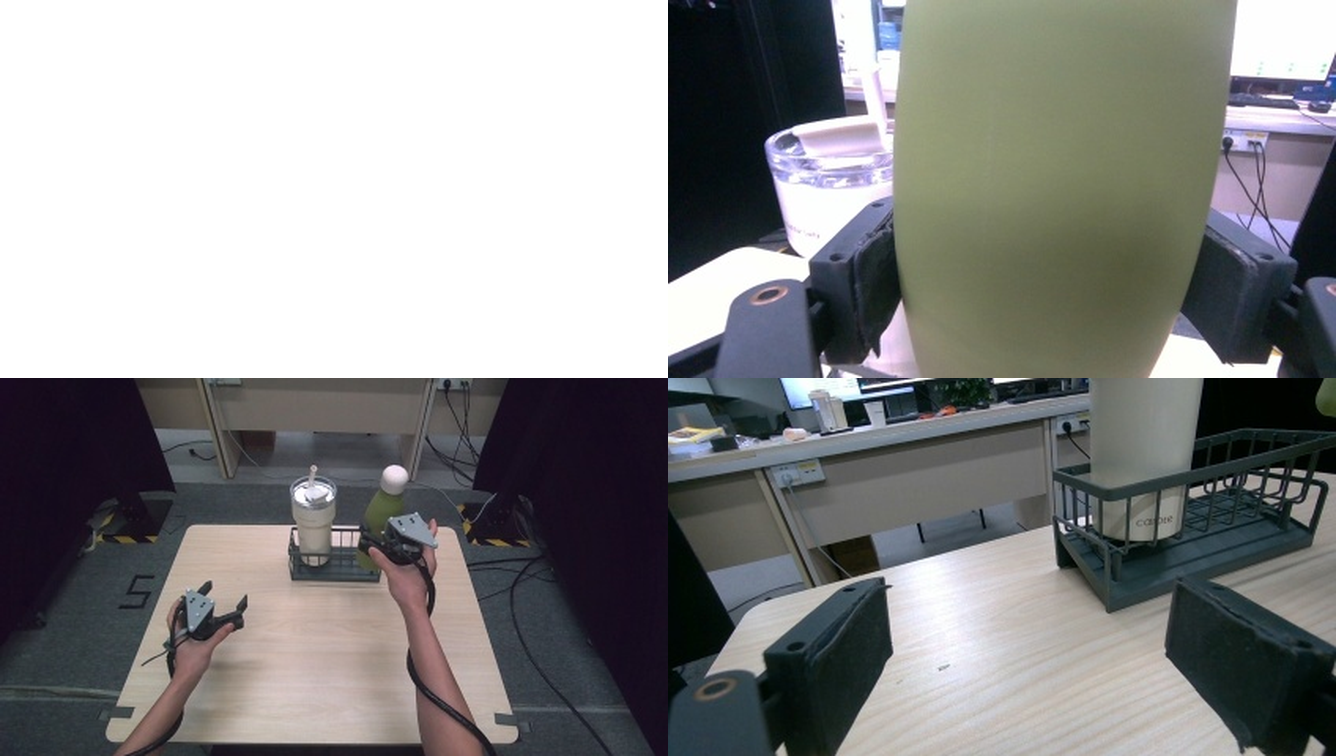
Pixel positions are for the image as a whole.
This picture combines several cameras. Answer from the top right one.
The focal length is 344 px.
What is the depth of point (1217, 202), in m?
1.42
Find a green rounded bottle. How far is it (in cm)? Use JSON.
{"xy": [1062, 189], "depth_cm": 5.4}
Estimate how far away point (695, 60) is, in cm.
106.3
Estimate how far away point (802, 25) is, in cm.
116.7
